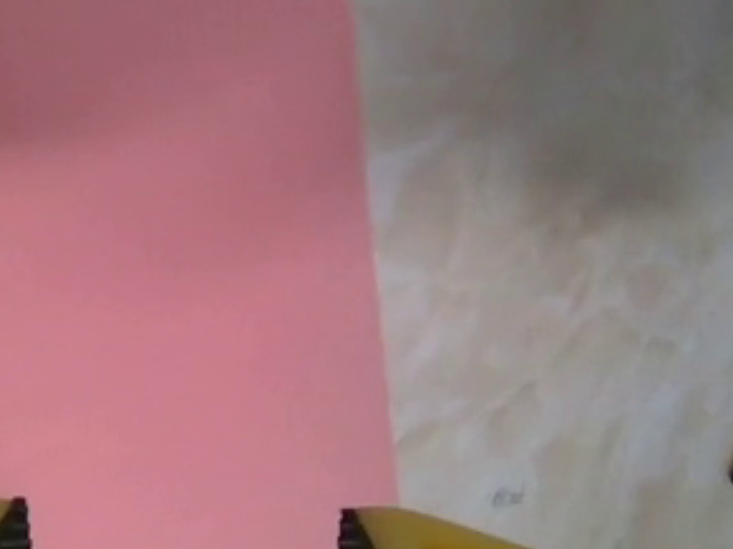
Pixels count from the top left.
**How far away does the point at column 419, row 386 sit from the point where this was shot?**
about 218 mm

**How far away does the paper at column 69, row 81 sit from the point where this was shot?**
about 133 mm

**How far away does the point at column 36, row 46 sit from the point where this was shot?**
about 127 mm

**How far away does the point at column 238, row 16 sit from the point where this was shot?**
about 152 mm

